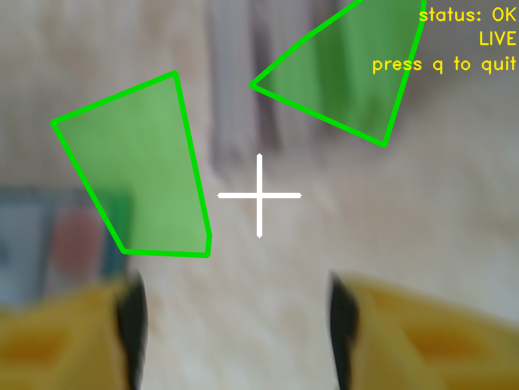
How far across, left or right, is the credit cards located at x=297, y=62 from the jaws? right 0.027 meters
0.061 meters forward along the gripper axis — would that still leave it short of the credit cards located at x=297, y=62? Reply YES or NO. YES
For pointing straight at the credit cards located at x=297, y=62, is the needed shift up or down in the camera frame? up
